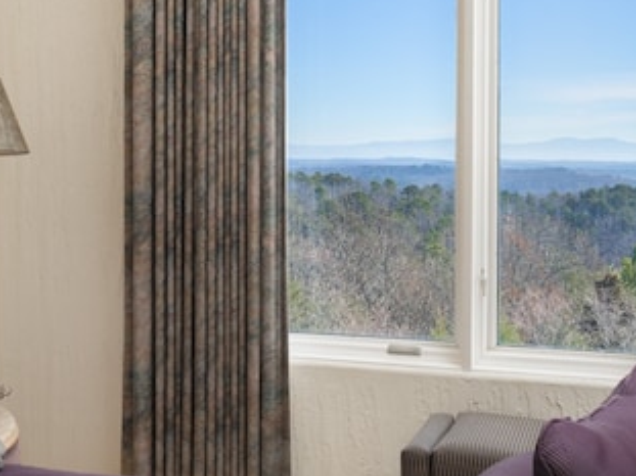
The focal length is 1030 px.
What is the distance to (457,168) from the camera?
121 inches

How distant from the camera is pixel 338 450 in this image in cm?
314

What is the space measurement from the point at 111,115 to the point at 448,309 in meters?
1.23

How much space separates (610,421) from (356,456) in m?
1.51

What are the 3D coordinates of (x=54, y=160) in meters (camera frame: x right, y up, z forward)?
(-0.87, 0.25, 3.33)

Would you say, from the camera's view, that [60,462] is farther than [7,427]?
Yes

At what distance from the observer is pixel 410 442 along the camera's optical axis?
283 centimetres

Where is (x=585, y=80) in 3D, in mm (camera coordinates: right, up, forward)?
(778, 458, 2983)

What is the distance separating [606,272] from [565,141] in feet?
1.30

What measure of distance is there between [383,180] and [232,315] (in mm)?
624

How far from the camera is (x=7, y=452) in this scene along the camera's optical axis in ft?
7.74

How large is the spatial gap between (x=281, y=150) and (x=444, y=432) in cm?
94

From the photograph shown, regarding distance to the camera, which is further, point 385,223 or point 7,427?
point 385,223

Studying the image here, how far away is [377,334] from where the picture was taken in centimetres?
323

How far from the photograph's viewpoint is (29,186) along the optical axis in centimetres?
336

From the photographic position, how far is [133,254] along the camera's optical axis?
316cm

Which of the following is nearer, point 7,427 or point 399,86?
point 7,427

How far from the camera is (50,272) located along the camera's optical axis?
337cm

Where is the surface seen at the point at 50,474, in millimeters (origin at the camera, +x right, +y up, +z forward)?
(-556, -490, 2152)

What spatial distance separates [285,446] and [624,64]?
1488 millimetres

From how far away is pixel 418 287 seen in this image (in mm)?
3176
